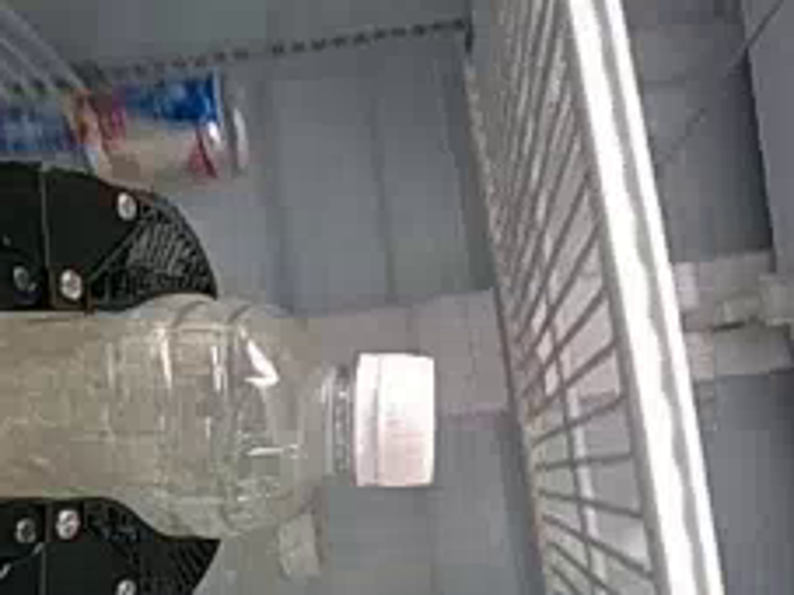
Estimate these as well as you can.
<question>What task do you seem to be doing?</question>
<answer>Picking up or placing a bottle</answer>
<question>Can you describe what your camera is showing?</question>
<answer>A clear plastic bottle with a pale cap is between black gripper fingers, with a white wire rack or basket on the right, a red and blue item at the upper left, and a grey tiled surface behind.</answer>
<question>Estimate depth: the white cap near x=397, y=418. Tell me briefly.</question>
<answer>It's about 159 mm away.</answer>
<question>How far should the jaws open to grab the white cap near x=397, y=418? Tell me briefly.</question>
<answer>Best guess: 17 mm.</answer>
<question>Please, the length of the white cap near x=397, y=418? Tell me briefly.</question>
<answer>Around 28 mm, longest side.</answer>
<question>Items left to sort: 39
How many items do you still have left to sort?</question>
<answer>There are 39 items left to sort.</answer>
